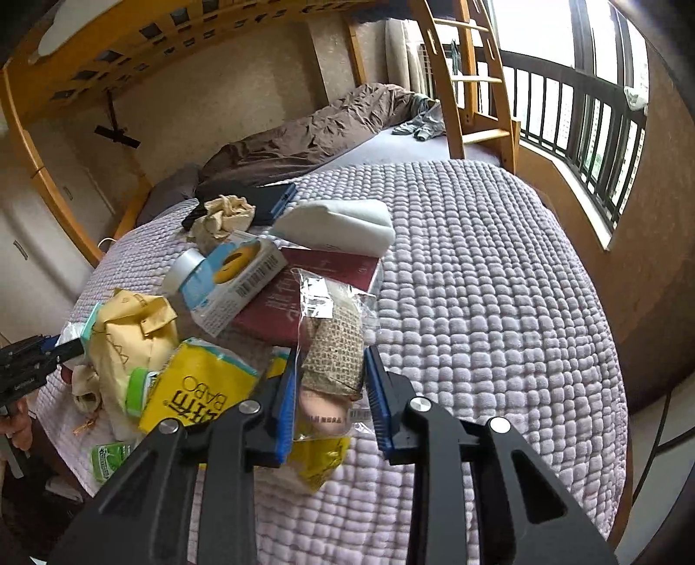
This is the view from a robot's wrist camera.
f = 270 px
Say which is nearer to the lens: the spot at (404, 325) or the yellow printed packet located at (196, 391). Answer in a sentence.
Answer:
It's the yellow printed packet located at (196, 391).
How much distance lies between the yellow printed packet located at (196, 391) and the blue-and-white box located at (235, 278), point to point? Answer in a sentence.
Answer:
That's roughly 80 millimeters.
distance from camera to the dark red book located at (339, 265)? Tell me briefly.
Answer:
191 millimeters.
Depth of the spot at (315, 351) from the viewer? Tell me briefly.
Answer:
Roughly 103 millimeters from the viewpoint.
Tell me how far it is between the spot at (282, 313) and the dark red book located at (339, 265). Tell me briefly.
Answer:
Approximately 52 millimeters.
